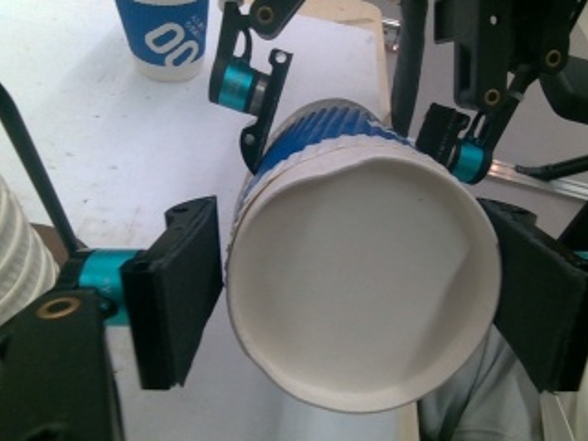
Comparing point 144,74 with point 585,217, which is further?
point 585,217

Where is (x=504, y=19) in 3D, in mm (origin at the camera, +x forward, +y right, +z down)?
(120, 65, -63)

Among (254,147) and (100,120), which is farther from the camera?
(100,120)

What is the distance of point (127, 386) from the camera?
0.647 feet

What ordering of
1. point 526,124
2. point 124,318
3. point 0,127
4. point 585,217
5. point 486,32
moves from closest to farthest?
1. point 124,318
2. point 486,32
3. point 0,127
4. point 585,217
5. point 526,124

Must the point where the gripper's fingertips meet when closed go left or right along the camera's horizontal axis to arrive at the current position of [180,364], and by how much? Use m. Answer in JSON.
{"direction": "left", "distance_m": 0.036}

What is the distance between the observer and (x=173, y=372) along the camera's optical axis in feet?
0.254

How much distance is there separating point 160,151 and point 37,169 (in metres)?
0.133

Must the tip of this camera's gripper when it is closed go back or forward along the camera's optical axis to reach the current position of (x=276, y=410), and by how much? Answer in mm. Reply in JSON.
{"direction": "forward", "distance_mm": 86}

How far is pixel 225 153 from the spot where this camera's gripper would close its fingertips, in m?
0.207

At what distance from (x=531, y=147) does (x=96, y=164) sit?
130.5 cm

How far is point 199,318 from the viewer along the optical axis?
0.089m

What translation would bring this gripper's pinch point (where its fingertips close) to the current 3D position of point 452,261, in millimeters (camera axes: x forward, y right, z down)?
(-29, 20, 2)

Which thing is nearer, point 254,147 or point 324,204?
point 324,204

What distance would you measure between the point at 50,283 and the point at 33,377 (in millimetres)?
159

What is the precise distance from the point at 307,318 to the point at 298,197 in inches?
1.09

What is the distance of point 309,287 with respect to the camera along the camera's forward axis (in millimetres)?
86

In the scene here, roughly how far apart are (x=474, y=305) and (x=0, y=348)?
0.291ft

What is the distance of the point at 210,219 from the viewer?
95 mm

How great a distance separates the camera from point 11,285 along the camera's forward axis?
0.528ft

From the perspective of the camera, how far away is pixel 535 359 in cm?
7.7

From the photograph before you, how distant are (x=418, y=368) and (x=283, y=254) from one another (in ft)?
0.136

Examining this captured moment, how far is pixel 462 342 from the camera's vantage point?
0.088 m

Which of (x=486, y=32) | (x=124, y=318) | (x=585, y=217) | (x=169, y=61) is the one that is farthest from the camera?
(x=585, y=217)

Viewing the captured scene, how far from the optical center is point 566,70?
13.06 inches

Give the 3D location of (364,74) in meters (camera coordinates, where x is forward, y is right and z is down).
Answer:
(0.393, 0.071, -0.145)

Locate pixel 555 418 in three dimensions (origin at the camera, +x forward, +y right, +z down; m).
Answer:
(0.258, 0.175, 0.132)
